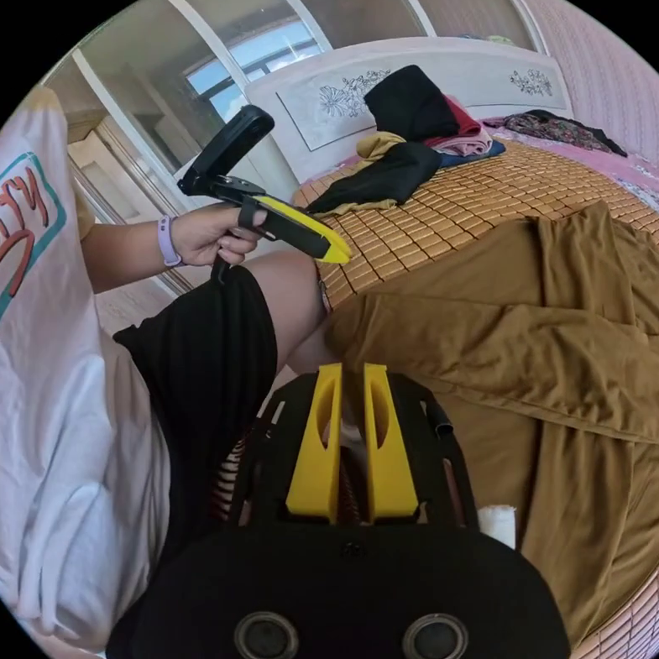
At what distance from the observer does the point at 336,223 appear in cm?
52.5

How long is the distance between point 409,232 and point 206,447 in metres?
0.452

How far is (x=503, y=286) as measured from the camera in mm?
243

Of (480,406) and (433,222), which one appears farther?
(433,222)

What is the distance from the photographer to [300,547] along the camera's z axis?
0.126 ft

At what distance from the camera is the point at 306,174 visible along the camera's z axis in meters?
1.013

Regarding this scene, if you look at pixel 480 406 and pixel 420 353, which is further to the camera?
pixel 420 353

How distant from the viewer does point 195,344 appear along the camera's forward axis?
0.927ft

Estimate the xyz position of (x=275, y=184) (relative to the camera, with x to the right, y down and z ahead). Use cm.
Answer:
(-30.4, -79.9, 117.7)

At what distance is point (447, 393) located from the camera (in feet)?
0.654

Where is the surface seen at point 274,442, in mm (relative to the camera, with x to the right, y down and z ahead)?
(-19, 37, 73)

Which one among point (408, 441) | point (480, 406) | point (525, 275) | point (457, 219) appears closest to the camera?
point (408, 441)

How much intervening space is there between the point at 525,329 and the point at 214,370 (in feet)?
1.220

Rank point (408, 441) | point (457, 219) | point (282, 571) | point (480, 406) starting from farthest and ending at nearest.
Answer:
point (457, 219), point (480, 406), point (408, 441), point (282, 571)

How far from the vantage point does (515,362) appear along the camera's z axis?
0.185m

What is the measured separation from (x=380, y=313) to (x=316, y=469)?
254 millimetres

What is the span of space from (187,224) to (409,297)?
0.275m

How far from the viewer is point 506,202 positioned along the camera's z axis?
34.4 cm

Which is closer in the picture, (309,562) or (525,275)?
(309,562)

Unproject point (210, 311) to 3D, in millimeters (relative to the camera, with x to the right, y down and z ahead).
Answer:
(-167, -30, 314)

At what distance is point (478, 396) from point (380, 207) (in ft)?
1.459

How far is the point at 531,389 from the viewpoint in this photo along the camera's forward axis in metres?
0.161

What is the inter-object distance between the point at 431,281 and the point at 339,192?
40.7cm
